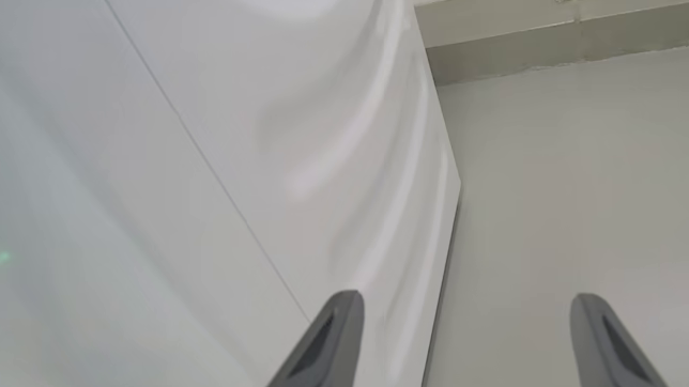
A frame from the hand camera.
Question: how far away is the spot at column 609, row 140 from the camera in this shot
Answer in centimeters. Leave out the unit.
Answer: 66.4

Question: What's the range from the camera to the spot at column 680, row 112 in centimeters? Leave out the unit.
Answer: 65.0

Question: depth of the spot at column 21, row 68
Answer in centimeters. Leave out the unit.
Answer: 18.3

Question: Verify: the spot at column 520, row 231 has smaller depth from the camera than the spot at column 150, row 52. True or false?
Answer: False

Question: Find the distance between the spot at column 236, row 95 and the camera. Answer in centimeters. Leave out the unit.
Answer: 27.3

Question: What's the range from the camera to the spot at column 384, row 49 in centimeters? Leave out the unit.
Answer: 46.4

Question: Please determine how far apart the spot at column 680, row 112 and the spot at column 609, row 140 are. Answer in centimeters. Leave out the unit.
Answer: 10.7

